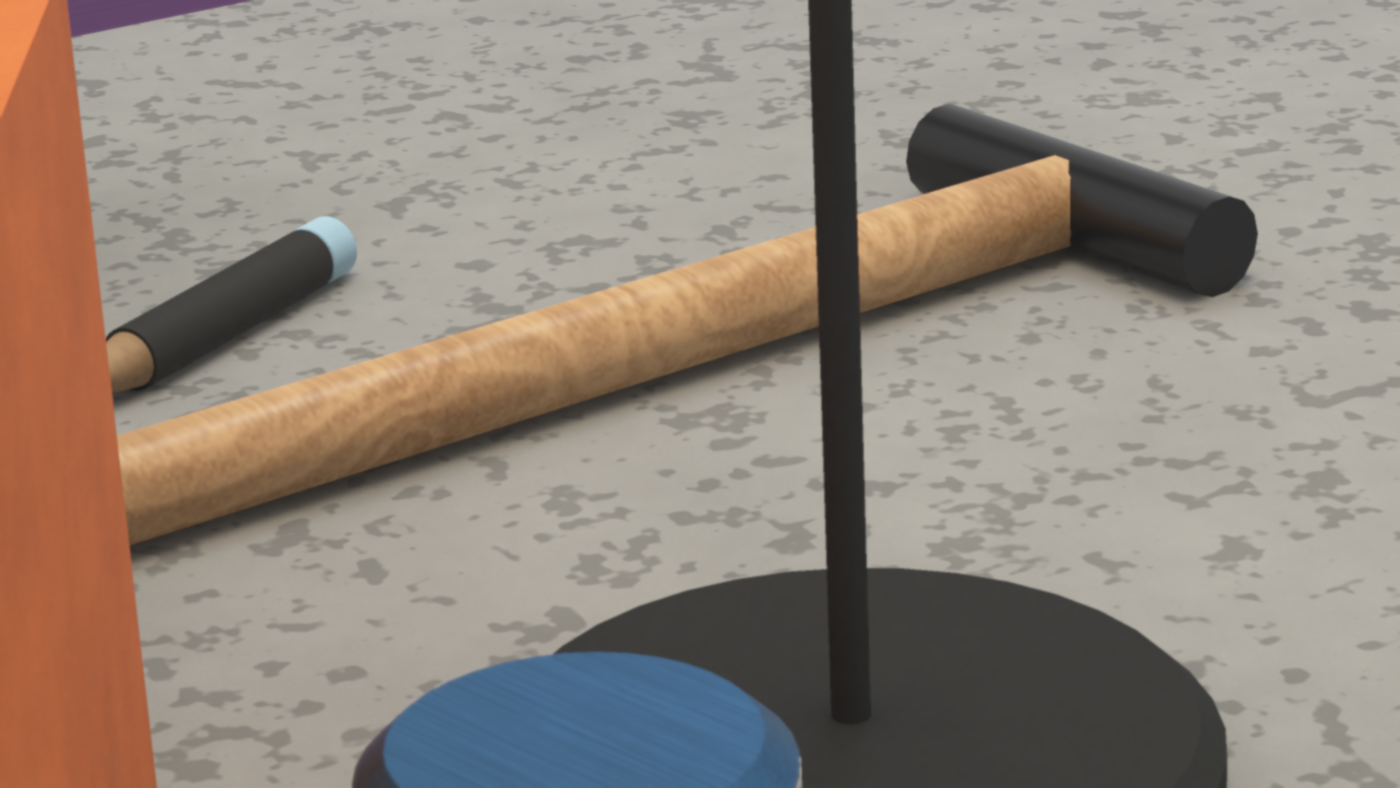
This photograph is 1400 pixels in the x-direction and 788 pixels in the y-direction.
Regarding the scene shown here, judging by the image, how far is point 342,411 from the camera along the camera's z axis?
81.2cm

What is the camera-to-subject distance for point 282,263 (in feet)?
3.035

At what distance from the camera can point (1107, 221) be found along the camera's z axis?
3.029ft

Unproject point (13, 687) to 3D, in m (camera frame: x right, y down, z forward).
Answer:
(-0.099, 0.042, 0.511)

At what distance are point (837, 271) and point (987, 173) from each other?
33.8cm

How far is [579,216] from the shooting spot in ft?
3.260

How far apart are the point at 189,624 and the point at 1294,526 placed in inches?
9.57

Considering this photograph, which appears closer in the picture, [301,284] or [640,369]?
[640,369]

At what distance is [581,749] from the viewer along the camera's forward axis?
413mm

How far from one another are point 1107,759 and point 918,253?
279mm

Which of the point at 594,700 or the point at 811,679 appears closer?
the point at 594,700

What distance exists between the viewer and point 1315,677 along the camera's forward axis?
2.340ft

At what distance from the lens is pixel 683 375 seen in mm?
879

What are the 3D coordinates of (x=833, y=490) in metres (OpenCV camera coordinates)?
(0.024, 0.018, 0.646)

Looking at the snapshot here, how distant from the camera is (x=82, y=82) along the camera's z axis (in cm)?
113.5

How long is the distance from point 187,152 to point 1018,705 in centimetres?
46.8
